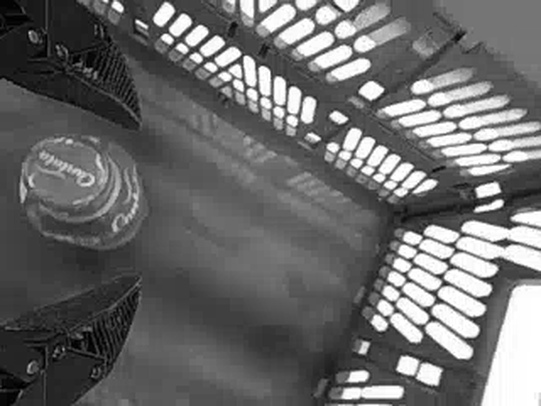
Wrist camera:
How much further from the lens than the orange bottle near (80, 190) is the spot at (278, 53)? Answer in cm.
6.8
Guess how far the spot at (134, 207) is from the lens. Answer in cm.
22.4
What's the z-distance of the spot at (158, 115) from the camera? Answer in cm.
32.7
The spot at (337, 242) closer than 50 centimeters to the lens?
yes
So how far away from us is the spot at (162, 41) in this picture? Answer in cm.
30.2
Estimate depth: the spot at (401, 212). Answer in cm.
36.8
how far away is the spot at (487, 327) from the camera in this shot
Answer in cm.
21.5
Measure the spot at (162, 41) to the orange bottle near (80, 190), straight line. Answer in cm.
17.7
